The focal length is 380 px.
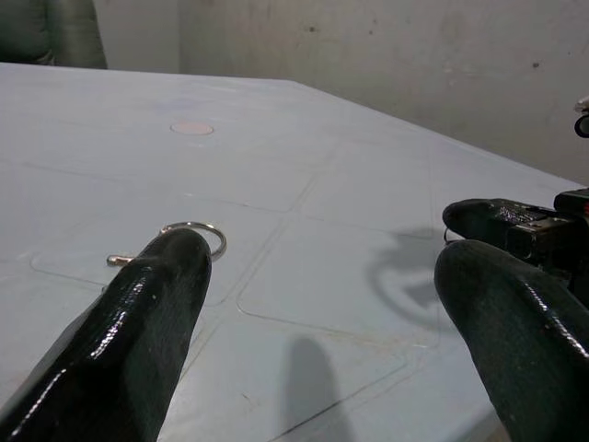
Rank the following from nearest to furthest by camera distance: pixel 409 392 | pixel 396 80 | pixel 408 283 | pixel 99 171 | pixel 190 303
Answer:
1. pixel 190 303
2. pixel 409 392
3. pixel 408 283
4. pixel 99 171
5. pixel 396 80

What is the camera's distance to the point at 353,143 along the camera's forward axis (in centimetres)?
49.7

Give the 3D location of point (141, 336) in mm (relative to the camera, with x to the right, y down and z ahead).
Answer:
(-26, 20, 62)

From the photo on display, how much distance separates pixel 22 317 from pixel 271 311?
0.115m

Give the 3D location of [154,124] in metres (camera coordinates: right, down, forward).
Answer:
(-0.177, -0.112, 0.453)

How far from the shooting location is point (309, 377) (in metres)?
0.161

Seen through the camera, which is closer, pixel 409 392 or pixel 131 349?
pixel 131 349

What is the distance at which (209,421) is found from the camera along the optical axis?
13.7 cm

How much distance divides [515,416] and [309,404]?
0.095m

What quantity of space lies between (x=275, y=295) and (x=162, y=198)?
136 mm

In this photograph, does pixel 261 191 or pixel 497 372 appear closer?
pixel 497 372

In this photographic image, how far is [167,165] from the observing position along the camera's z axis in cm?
34.4

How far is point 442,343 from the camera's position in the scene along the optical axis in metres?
0.189

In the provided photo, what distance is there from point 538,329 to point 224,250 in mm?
193

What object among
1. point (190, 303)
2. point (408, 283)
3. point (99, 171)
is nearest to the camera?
point (190, 303)

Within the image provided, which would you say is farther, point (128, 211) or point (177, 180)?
point (177, 180)

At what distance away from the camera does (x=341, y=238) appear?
26.9 cm

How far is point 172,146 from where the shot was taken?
15.45 inches

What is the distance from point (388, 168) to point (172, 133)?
252 mm

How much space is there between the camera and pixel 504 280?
0.243ft

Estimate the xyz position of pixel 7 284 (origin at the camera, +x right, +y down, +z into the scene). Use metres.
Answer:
(-0.146, 0.034, 0.185)

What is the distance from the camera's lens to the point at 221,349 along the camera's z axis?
0.549ft

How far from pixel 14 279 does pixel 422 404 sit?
0.206 m
